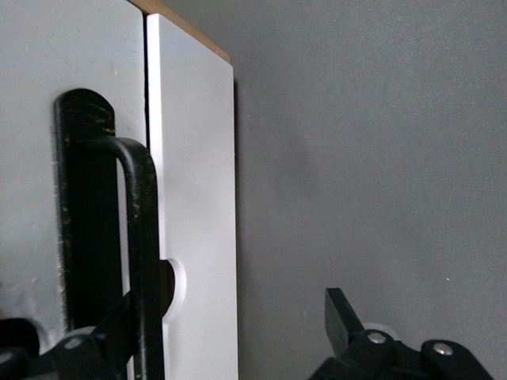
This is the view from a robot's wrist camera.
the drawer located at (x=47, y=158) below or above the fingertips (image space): above
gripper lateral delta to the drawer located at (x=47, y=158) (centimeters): left 7.3
